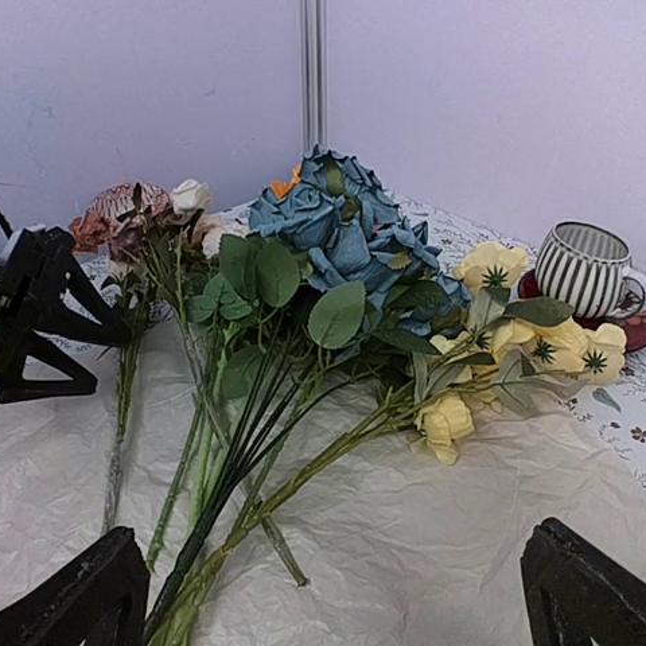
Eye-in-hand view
If the hand keeps moving straight where it points, how far until the fingertips are level with the paper at (x=405, y=541)?
10.8cm
Relative to my fingertips, how far to the side is the paper at (x=405, y=541)?
4.4cm to the right
In this wrist-cam shot, is the mug at (x=583, y=269) on the left or the right side of the fingers?
right
